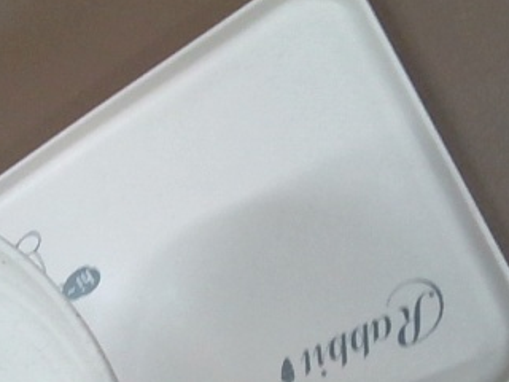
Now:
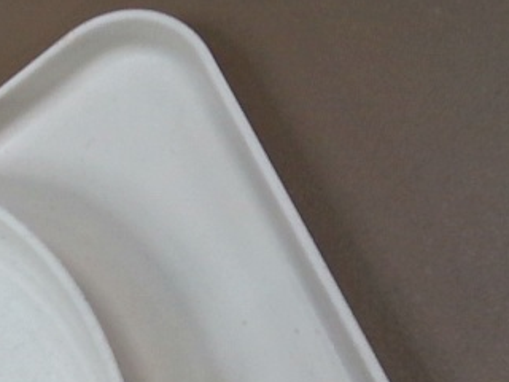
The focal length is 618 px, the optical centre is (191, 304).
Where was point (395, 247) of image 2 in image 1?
[469, 112]
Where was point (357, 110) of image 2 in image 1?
[451, 34]
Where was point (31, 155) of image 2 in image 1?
[242, 57]
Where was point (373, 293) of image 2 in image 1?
[455, 138]
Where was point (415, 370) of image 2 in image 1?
[476, 178]
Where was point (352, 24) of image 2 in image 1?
out of view
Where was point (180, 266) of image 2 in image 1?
[343, 125]
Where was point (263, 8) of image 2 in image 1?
out of view
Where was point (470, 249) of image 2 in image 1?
out of view
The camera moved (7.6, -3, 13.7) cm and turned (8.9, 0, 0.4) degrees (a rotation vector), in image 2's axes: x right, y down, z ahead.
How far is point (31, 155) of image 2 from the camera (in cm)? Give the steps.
Same point in image 1: (242, 57)
Lens distortion: small
Without the rotation = (242, 57) rotated by (-8.9, 0, -0.4) degrees = (238, 162)
Parallax in x = 238 - 31 = 207 px
Pixels from centre = 238 - 191 = 47 px
Depth = (focal length * move right - pixels from centre * move ahead) / parallax = (618 * 7.6 - 47 * 13.7) / 207 = (4696.8 - 643.9) / 207 = 4052.9 / 207 = 19.6 cm
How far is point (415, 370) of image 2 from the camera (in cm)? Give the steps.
Same point in image 1: (476, 178)
Lens distortion: small
Without the rotation = (476, 178) rotated by (-8.9, 0, -0.4) degrees = (470, 274)
Parallax in y = 274 - 370 = -96 px
Pixels from centre = 274 - 304 = -30 px
Depth = (focal length * move down - pixels from centre * move ahead) / parallax = (618 * (-3) - (-30) * 13.7) / (-96) = (-1854 - (-411)) / (-96) = -1443 / (-96) = 15.0 cm
